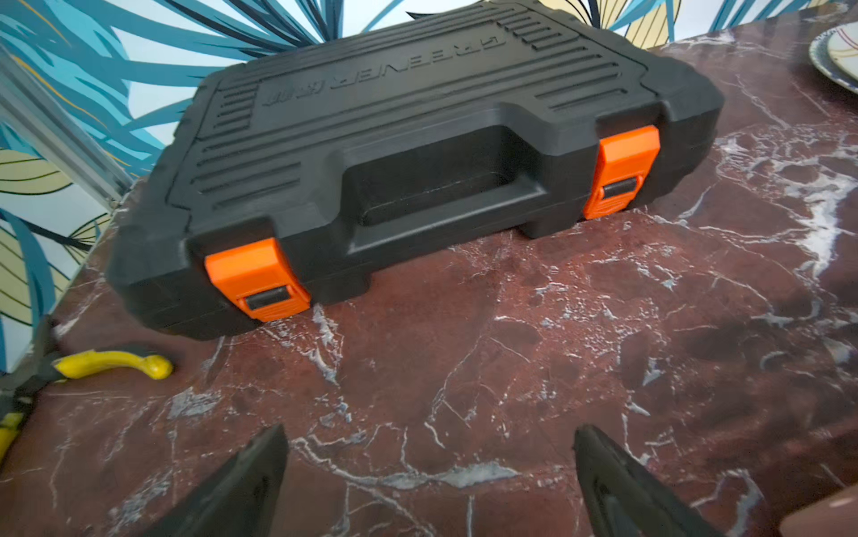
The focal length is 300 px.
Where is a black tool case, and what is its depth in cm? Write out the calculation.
Position in the image: (373, 148)
Edge pixels: (117, 237), (673, 59)
Size in the image = sqrt((673 - 117)**2 + (237 - 59)**2) = 584 px
Real size ~ 34.6 cm
Depth = focal length * real size / size in the image = 300 * 34.6 / 584 = 17.8 cm
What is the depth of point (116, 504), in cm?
15.4
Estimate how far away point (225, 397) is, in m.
0.181
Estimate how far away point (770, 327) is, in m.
0.165
